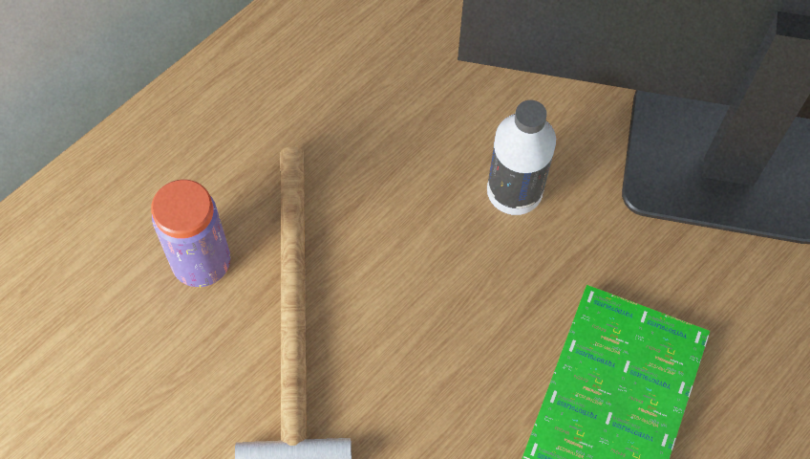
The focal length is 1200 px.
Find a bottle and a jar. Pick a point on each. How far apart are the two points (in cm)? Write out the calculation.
Bottle: pixel (521, 159), depth ~ 117.5 cm
Jar: pixel (190, 232), depth ~ 112.4 cm
Gap in the image plane ~ 32.2 cm
Depth gap = 117.5 - 112.4 = 5.1 cm
Distance = sqrt(gap in the image plane**2 + depth gap**2) = sqrt(32.2**2 + 5.1**2) = 32.6 cm
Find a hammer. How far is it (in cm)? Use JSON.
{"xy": [293, 333], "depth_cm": 119.4}
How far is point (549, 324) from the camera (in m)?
1.228
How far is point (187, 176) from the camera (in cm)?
129.4
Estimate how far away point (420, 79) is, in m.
1.349
